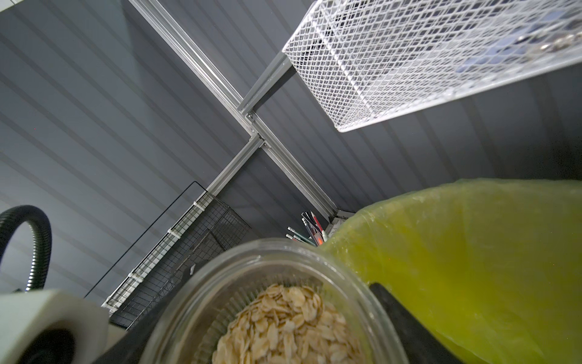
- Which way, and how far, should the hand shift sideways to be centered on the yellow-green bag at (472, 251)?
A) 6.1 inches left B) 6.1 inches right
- B
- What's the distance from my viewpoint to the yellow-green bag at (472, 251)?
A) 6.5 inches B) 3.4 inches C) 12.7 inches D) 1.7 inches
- A
